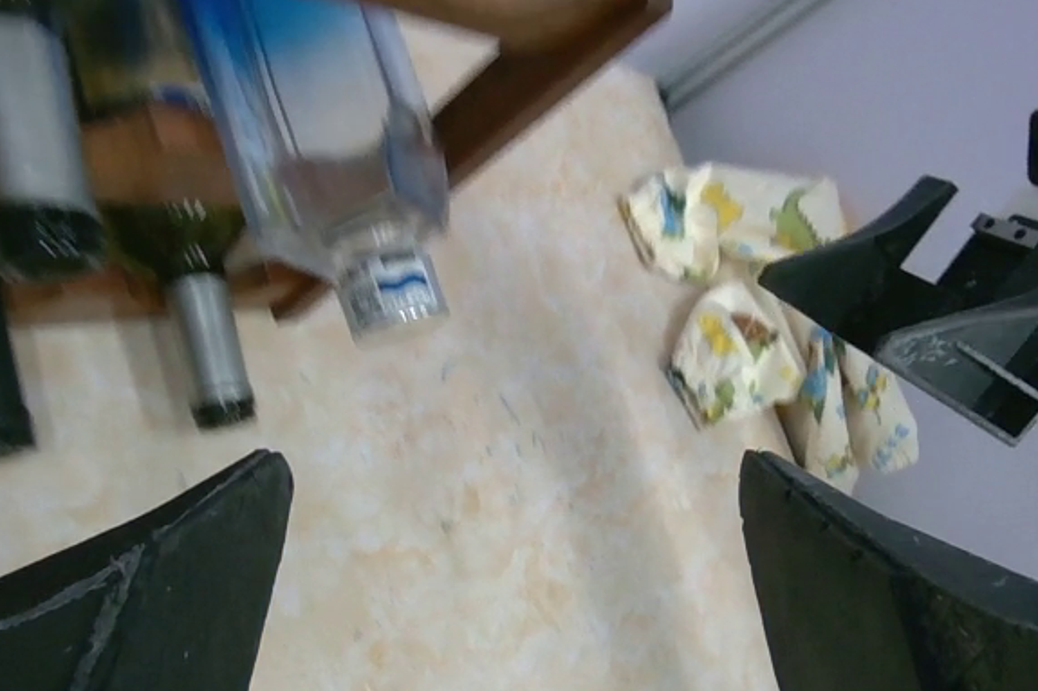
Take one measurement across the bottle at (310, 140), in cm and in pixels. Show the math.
Actual span ≈ 6.8 cm
Endpoints: (229, 166), (424, 104)
Span in pixels = √((424 − 229)² + (166 − 104)²) = 205 px
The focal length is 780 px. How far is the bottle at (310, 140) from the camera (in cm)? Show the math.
Distance from the camera = focal length × actual span / span in pixels = 780 × 6.8 / 205 = 25.9 cm
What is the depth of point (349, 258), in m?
0.25
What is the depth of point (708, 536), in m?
0.63
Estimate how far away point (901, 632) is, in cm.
8.8
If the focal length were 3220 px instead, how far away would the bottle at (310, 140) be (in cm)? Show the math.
Distance from the camera = focal length × actual span / span in pixels = 3220 × 6.8 / 205 = 106.8 cm
